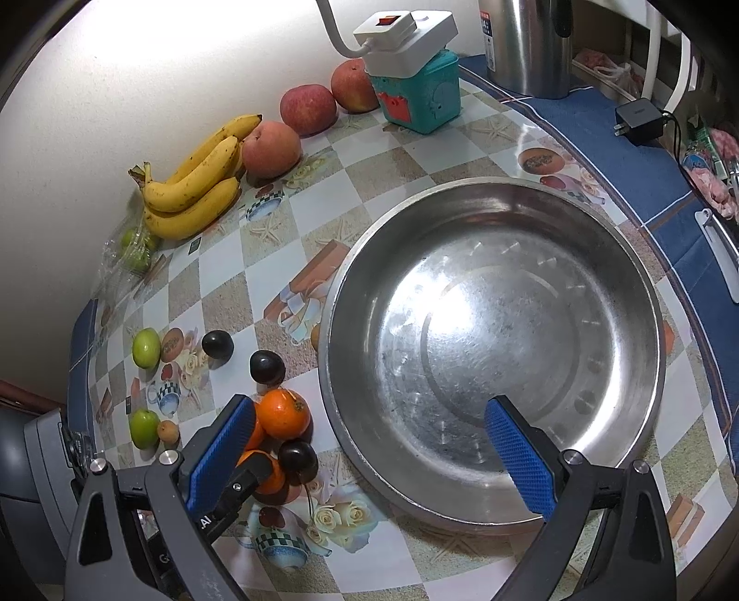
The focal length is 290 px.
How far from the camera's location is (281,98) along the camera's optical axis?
0.283 m

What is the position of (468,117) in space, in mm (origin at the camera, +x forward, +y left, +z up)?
(252, -115, 232)

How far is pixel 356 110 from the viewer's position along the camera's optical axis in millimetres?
300

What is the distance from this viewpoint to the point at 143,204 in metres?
0.356

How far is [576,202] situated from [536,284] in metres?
0.072

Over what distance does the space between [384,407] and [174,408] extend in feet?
0.774

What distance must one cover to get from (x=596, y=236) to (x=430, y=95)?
20.0 centimetres

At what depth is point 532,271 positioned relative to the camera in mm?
183

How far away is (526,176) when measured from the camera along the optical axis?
206mm

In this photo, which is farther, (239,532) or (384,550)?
(239,532)

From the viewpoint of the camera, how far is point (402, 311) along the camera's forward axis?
0.203 metres

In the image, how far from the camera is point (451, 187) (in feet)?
0.612

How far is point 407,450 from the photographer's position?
0.552 feet

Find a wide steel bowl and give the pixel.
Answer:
(647, 323)

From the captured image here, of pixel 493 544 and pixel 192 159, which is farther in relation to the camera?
pixel 192 159

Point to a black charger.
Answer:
[639,123]

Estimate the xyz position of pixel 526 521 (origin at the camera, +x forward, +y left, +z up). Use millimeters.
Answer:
(107, -87, -112)

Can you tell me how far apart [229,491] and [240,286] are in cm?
19.4

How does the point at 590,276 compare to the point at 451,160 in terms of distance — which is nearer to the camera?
the point at 590,276
